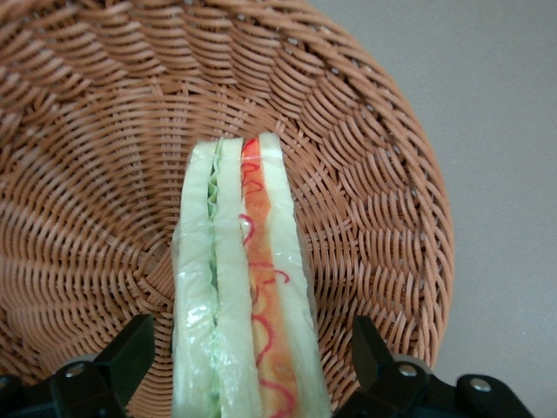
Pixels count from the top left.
The forward distance from the fingertips along the gripper's axis to the basket @ (365, 131) is 1.7 centimeters.
The gripper is lined up with the basket @ (365, 131) once it moves 5.4 centimeters right and 9.1 centimeters up.
